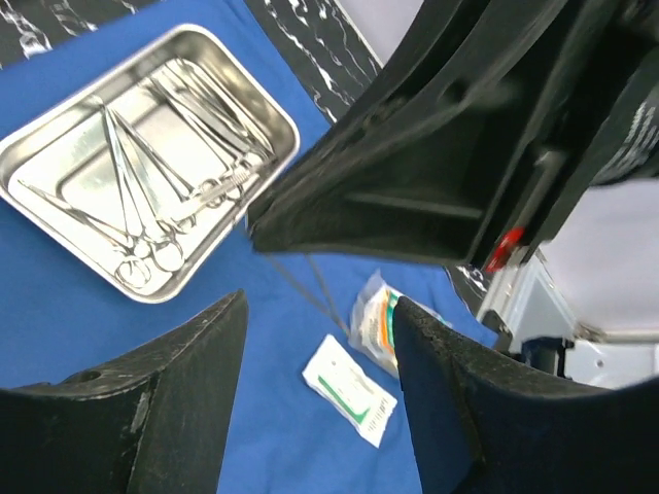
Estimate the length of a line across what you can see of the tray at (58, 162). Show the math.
Actual size ≈ 16.7 cm
Edges: (80, 93), (234, 224)
Size in the image = √((234 - 80)² + (224 - 93)²) = 202 px
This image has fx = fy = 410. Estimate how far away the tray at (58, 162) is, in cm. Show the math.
Depth = focal length × actual size / size in the image = 410 × 16.7 / 202 = 33.9 cm
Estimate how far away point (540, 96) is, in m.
0.112
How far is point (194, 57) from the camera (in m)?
0.410
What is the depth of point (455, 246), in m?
0.154
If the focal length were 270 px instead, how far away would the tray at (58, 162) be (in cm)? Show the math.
Depth = focal length × actual size / size in the image = 270 × 16.7 / 202 = 22.3 cm
